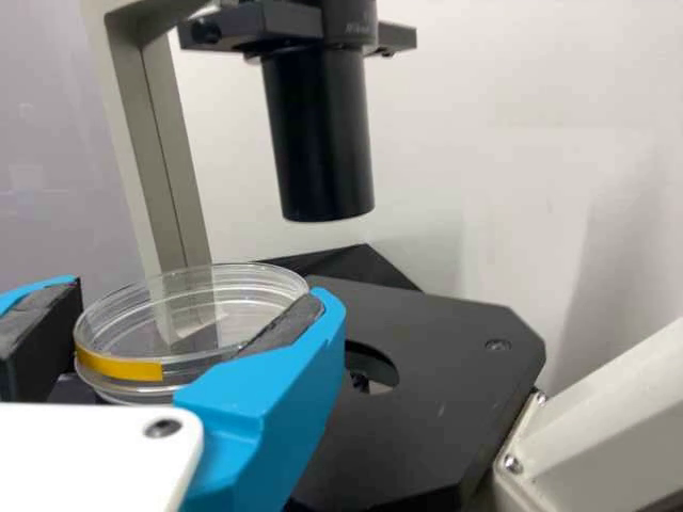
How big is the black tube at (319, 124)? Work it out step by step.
True size ~ 7.3 cm
Endpoints: (311, 48), (330, 220)
Apparent size = sqrt((330 - 311)**2 + (220 - 48)**2) = 173 px
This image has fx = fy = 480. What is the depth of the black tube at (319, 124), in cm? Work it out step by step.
Distance from the camera = focal length * true size / apparent size = 480 * 7.3 / 173 = 20.3 cm
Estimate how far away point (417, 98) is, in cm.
74.8
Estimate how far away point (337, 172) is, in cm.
21.7
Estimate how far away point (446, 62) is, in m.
0.629
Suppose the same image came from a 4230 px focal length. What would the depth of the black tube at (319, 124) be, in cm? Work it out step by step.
Distance from the camera = focal length * true size / apparent size = 4230 * 7.3 / 173 = 178.5 cm
